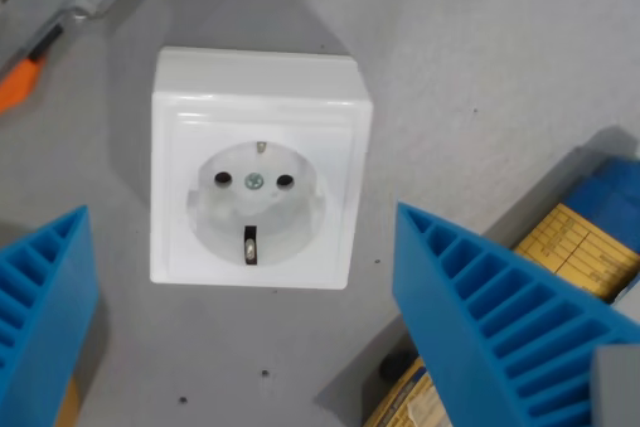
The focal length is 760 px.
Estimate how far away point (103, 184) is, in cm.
26.8
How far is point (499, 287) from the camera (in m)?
0.118
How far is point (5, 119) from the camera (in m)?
0.256
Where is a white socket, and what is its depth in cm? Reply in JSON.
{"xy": [260, 134], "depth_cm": 21.1}
